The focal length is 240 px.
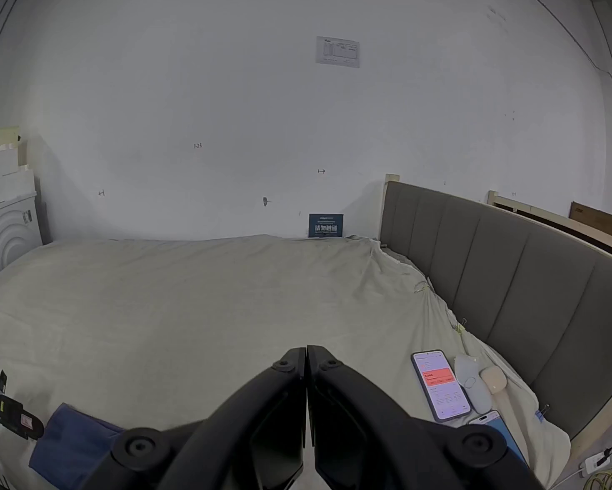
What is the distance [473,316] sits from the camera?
1.559 ft

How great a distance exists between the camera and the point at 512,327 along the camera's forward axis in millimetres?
347

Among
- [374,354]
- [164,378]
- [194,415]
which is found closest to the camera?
[194,415]

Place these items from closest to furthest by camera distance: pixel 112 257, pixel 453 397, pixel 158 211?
pixel 453 397 → pixel 112 257 → pixel 158 211

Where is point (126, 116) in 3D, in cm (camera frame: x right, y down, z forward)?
(-95.8, -67.7, 89.8)

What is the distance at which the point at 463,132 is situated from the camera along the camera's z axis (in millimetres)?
1096

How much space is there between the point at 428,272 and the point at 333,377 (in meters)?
0.735

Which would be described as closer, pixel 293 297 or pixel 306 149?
pixel 293 297

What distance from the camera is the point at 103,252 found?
2.810 feet

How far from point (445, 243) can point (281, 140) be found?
33.29 inches

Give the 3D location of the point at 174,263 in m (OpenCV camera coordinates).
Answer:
(-0.497, 0.069, 0.809)

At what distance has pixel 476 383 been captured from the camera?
31.8 centimetres

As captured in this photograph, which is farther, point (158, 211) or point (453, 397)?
point (158, 211)

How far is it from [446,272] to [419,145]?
82.8 centimetres

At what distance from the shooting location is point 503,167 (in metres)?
1.182

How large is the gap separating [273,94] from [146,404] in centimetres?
120.6

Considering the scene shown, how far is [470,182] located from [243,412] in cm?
160.8

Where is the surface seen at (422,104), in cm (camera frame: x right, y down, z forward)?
(62.4, -76.2, 103.4)

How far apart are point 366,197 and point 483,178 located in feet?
2.749

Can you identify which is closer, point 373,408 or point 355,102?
point 373,408

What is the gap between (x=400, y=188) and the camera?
93.5cm

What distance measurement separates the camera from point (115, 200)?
103.7 cm

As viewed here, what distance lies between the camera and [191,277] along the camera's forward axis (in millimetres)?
716
